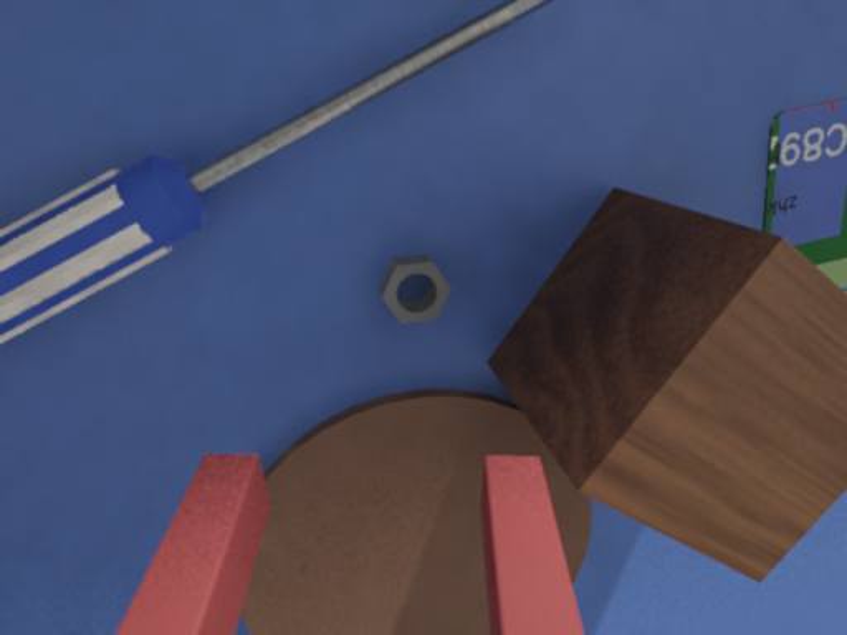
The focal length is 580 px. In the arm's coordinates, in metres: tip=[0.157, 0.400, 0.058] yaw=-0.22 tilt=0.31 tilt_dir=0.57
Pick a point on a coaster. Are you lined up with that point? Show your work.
Coaster: at (394, 518)
Spot straight below the gripper: (351, 375)
Gap right in the picture ≈ 0.009 m
Gap up in the picture ≈ -0.038 m
Picture right, in the arm's axes = (cos(yaw), sin(yaw)) = (cos(-0.22), sin(-0.22)) = (0.976, -0.218)
Picture up, in the arm's axes = (-sin(yaw), cos(yaw)) = (0.218, 0.976)
Move = gap right × picture right + gap up × picture up = 0.009 × (0.976, -0.218) + (-0.038) × (0.218, 0.976) = (0.000, -0.039) m
Goal = tip + move = (0.157, 0.400) + (0.000, -0.039) = (0.157, 0.361) m
Distance to move = √(0.000² + (-0.039)²) = 0.039 m
Lined up (within 0.02 m)? 0.039 ≥ 0.02, so no
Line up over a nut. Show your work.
Nut: at (422, 305)
Spot straight below the gripper: (351, 375)
Gap right in the picture ≈ 0.016 m
Gap up in the picture ≈ 0.017 m
Picture right, in the arm's axes = (cos(yaw), sin(yaw)) = (cos(-0.22), sin(-0.22)) = (0.976, -0.218)
Picture up, in the arm's axes = (-sin(yaw), cos(yaw)) = (0.218, 0.976)
Move = gap right × picture right + gap up × picture up = 0.016 × (0.976, -0.218) + 0.017 × (0.218, 0.976) = (0.019, 0.013) m
Goal = tip + move = (0.157, 0.400) + (0.019, 0.013) = (0.176, 0.413) m
Distance to move = √(0.019² + 0.013²) = 0.023 m
Lined up before moving (within 0.02 m)? 0.023 ≥ 0.02, so no
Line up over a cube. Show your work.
Cube: at (689, 379)
Spot straight below the gripper: (351, 375)
Gap right in the picture ≈ 0.049 m
Gap up in the picture ≈ 0.019 m
Picture right, in the arm's axes = (cos(yaw), sin(yaw)) = (cos(-0.22), sin(-0.22)) = (0.976, -0.218)
Picture up, in the arm's axes = (-sin(yaw), cos(yaw)) = (0.218, 0.976)
Move = gap right × picture right + gap up × picture up = 0.049 × (0.976, -0.218) + 0.019 × (0.218, 0.976) = (0.052, 0.008) m
Goal = tip + move = (0.157, 0.400) + (0.052, 0.008) = (0.209, 0.408) m
Distance to move = √(0.052² + 0.008²) = 0.053 m
Lined up before moving (within 0.02 m)? 0.053 ≥ 0.02, so no
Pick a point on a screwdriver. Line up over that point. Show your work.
Screwdriver: at (172, 197)
Spot straight below the gripper: (351, 375)
Gap right in the picture ≈ -0.029 m
Gap up in the picture ≈ 0.045 m
Picture right, in the arm's axes = (cos(yaw), sin(yaw)) = (cos(-0.22), sin(-0.22)) = (0.976, -0.218)
Picture up, in the arm's axes = (-sin(yaw), cos(yaw)) = (0.218, 0.976)
Move = gap right × picture right + gap up × picture up = -0.029 × (0.976, -0.218) + 0.045 × (0.218, 0.976) = (-0.018, 0.050) m
Goal = tip + move = (0.157, 0.400) + (-0.018, 0.050) = (0.139, 0.450) m
Distance to move = √((-0.018)² + 0.050²) = 0.053 m
Lined up before moving (within 0.02 m)? 0.053 ≥ 0.02, so no
